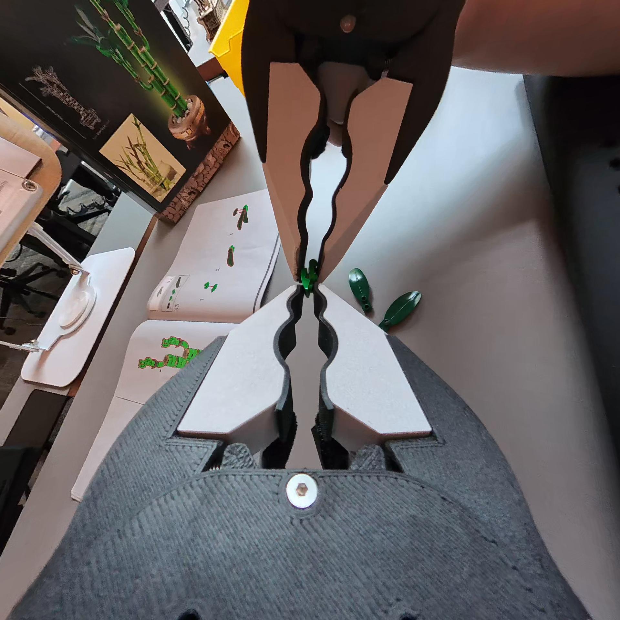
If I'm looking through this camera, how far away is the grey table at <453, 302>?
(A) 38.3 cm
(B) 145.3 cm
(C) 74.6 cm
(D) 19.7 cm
(D) 19.7 cm
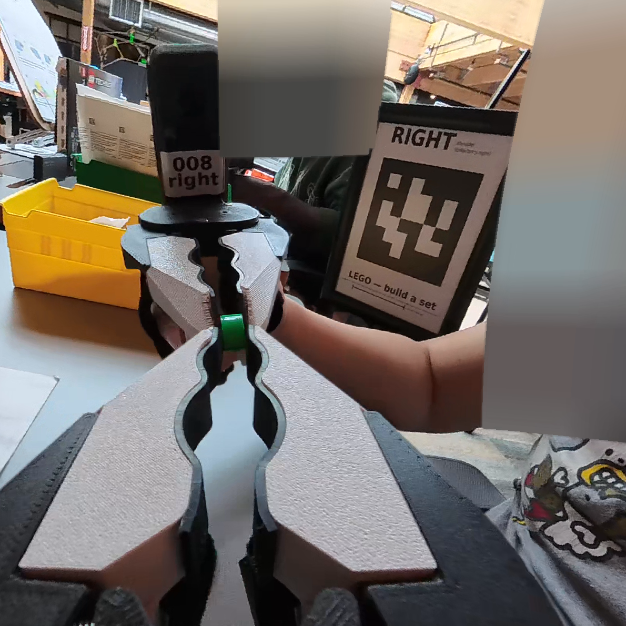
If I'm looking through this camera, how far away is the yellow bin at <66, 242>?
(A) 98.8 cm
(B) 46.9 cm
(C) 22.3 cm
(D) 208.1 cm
(B) 46.9 cm
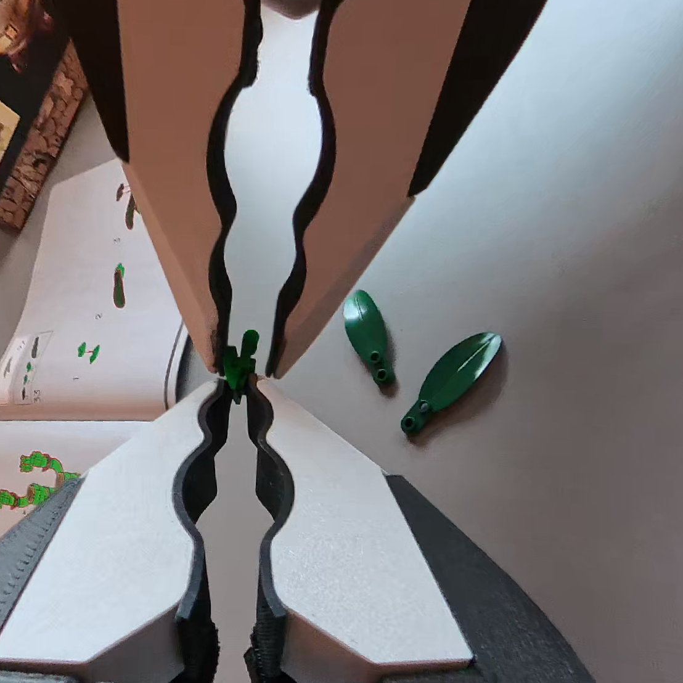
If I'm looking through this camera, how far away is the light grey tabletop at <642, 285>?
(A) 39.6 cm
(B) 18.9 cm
(B) 18.9 cm
